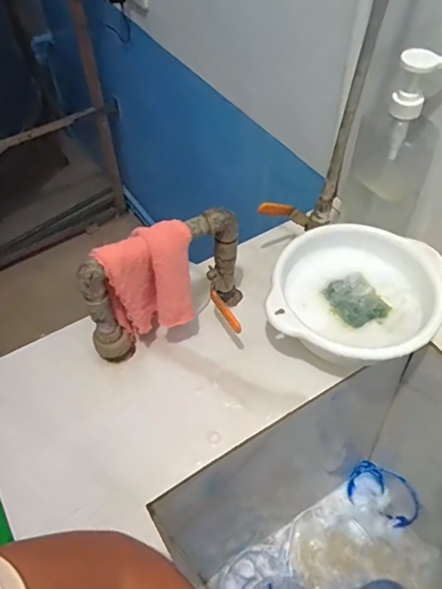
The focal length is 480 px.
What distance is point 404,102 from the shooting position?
53.9cm

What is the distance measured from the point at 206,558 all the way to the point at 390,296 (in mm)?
547

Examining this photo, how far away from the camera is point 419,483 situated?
83.8 centimetres

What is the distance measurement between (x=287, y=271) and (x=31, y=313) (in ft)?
4.679

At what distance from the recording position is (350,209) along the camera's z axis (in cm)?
70.2

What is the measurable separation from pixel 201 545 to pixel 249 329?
1.410 ft

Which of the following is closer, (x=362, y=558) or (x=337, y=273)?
(x=337, y=273)

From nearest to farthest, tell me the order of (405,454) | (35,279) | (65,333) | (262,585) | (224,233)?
(224,233) < (65,333) < (262,585) < (405,454) < (35,279)

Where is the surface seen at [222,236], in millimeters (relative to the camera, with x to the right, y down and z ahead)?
(1, -68, 566)

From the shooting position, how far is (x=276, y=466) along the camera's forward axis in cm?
87.0

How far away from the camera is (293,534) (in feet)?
2.746

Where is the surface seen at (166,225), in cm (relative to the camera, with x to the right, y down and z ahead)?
(-6.0, -7.6, 52.8)

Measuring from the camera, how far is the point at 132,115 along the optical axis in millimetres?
1629

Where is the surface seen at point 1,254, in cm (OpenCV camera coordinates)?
(-79.9, -14.3, 174.7)

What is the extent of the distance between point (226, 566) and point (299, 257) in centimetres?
53.8

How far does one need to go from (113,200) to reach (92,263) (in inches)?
59.90

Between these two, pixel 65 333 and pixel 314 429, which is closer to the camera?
pixel 65 333

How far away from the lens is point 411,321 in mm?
593

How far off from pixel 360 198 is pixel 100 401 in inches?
17.54

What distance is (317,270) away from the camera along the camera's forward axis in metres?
0.628

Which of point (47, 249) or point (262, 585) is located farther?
point (47, 249)

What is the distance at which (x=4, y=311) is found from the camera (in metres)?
1.754

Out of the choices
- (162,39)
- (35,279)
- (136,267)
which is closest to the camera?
(136,267)
